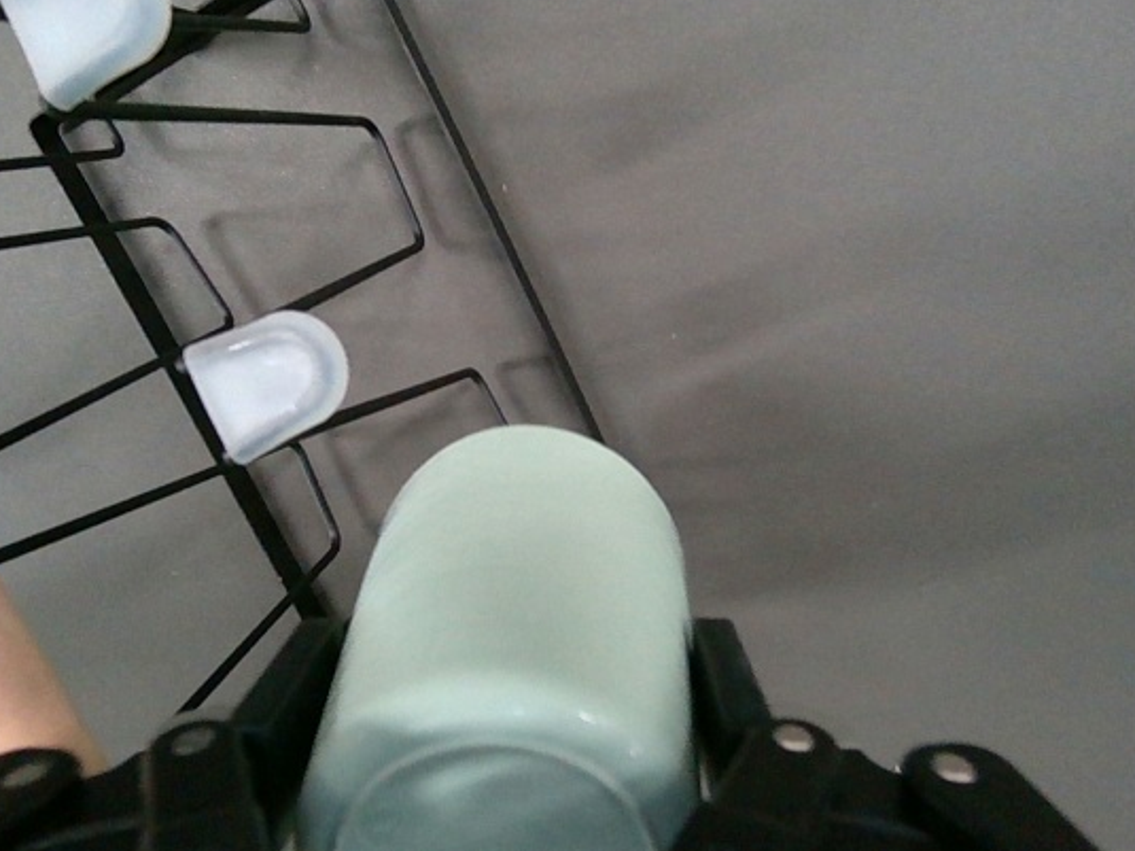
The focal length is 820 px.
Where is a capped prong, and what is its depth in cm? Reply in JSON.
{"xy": [266, 385], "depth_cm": 13.1}
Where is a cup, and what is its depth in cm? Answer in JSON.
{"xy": [516, 671], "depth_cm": 12.1}
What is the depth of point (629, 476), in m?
0.188
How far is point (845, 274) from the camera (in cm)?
26.5
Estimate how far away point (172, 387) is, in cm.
30.3
